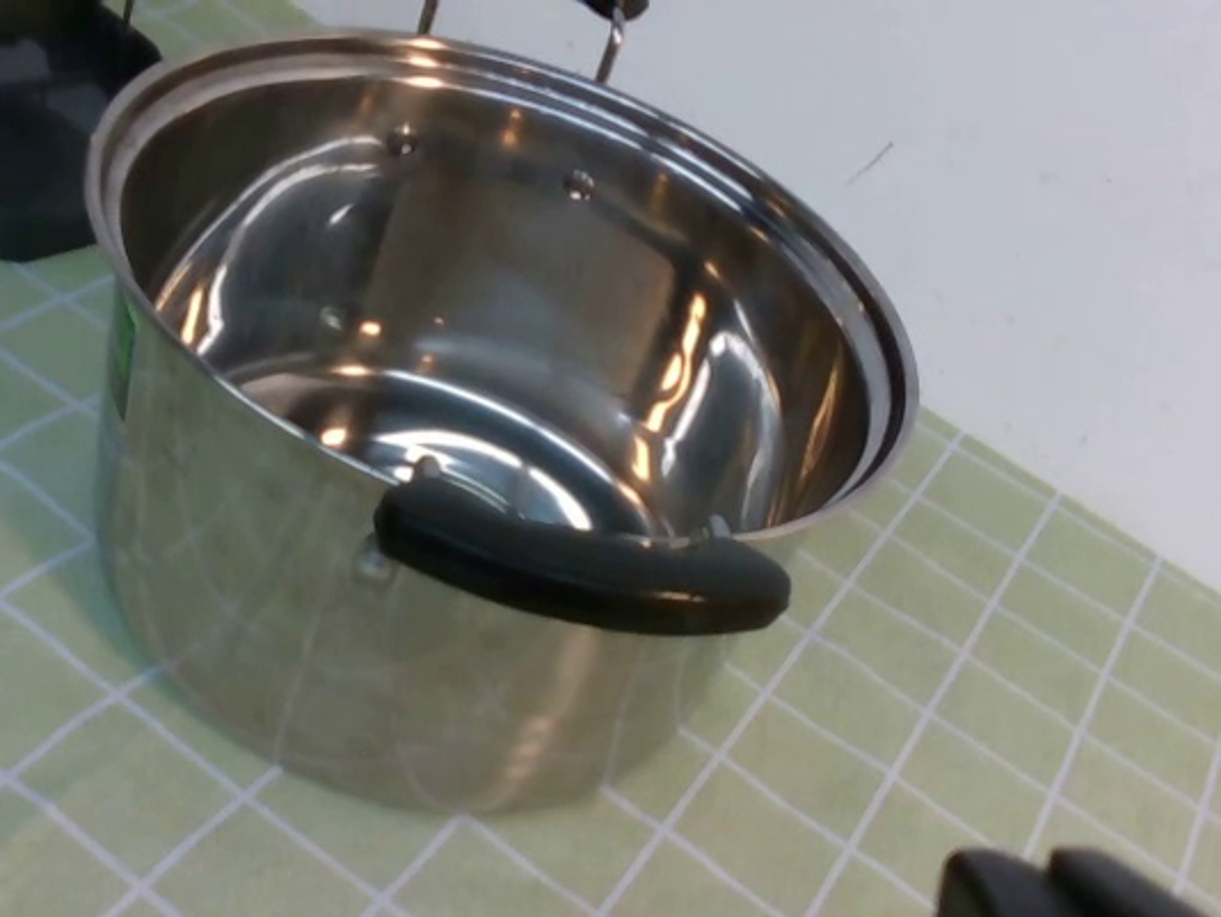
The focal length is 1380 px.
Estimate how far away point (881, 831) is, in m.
0.45
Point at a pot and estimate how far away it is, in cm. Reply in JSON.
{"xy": [497, 378], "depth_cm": 52.7}
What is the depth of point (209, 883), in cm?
36.5
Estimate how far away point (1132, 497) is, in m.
0.60
